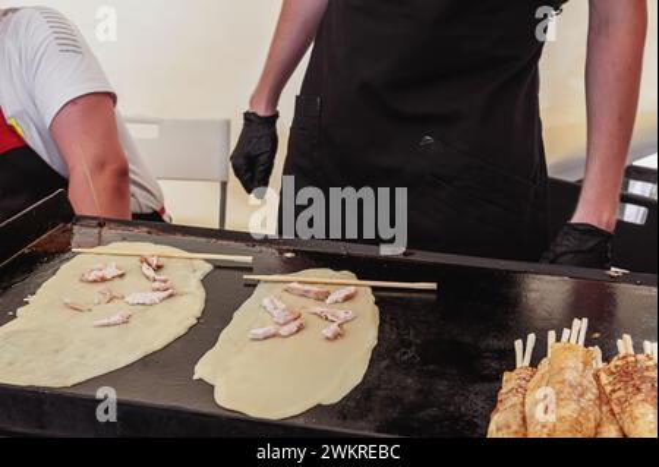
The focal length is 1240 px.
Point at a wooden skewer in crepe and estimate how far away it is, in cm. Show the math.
Pixel: (340, 281)
Endpoints: (245, 277), (437, 287)
Apparent span = sqrt((437 - 245)^2 + (287 - 277)^2) = 192 px
Real span: about 24.2 cm
Depth = focal length * real span / apparent span = 1240 * 24.2 / 192 = 156.3 cm
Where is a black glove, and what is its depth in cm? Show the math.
Pixel: (255, 152)
Endpoints: (249, 193), (261, 117)
Apparent span = sqrt((261 - 249)^2 + (193 - 117)^2) = 77 px
Real span: about 12.4 cm
Depth = focal length * real span / apparent span = 1240 * 12.4 / 77 = 199.7 cm
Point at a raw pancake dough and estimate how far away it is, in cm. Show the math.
Pixel: (290, 357)
Endpoints: (195, 378), (378, 325)
Apparent span = sqrt((378 - 195)^2 + (378 - 325)^2) = 191 px
Real span: about 21.2 cm
Depth = focal length * real span / apparent span = 1240 * 21.2 / 191 = 137.6 cm
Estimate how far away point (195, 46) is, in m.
2.422
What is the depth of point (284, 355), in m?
1.419
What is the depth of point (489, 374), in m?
1.350
